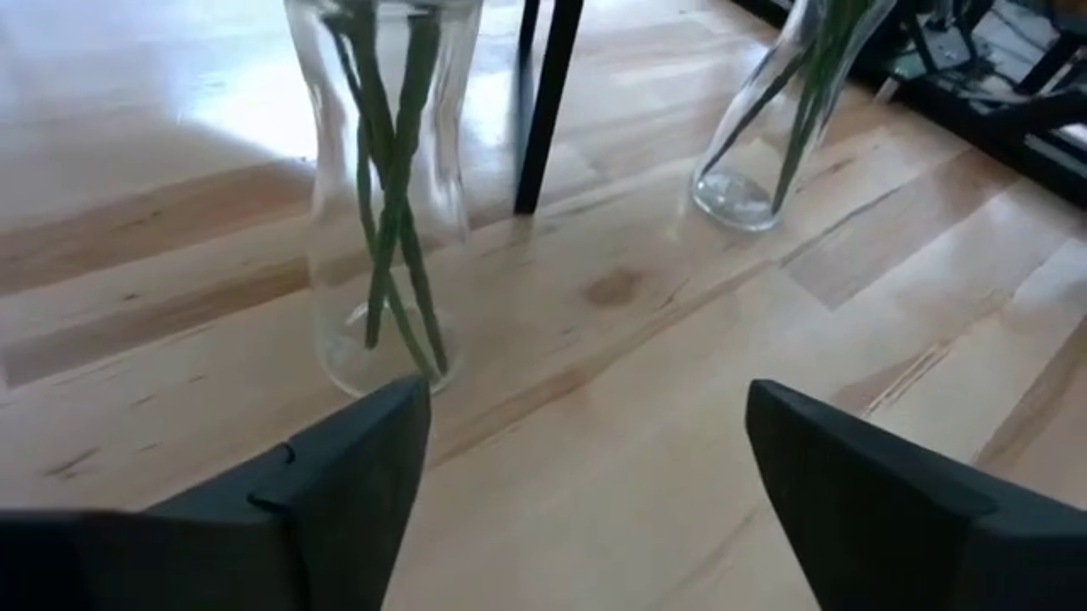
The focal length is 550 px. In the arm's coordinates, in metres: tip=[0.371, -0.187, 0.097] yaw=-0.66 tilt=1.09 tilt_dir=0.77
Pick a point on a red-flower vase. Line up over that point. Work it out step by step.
Red-flower vase: pixel (382, 189)
Spot straight below the gripper: (505, 555)
Error right in the picture ≈ -0.056 m
Error up in the picture ≈ 0.068 m
Picture right, in the arm's axes = (cos(yaw), sin(yaw)) = (cos(-0.66), sin(-0.66)) = (0.790, -0.613)
Picture up, in the arm's axes = (-sin(yaw), cos(yaw)) = (0.613, 0.790)
Move = error right · picture right + error up · picture up = -0.056 · (0.790, -0.613) + 0.068 · (0.613, 0.790) = (-0.003, 0.088) m
New position = tip + move = (0.371, -0.187) + (-0.003, 0.088) = (0.368, -0.099) m
Length of the move = √((-0.003)² + 0.088²) = 0.088 m
Lined up before the move (within 0.02 m)? 0.088 ≥ 0.02, so no
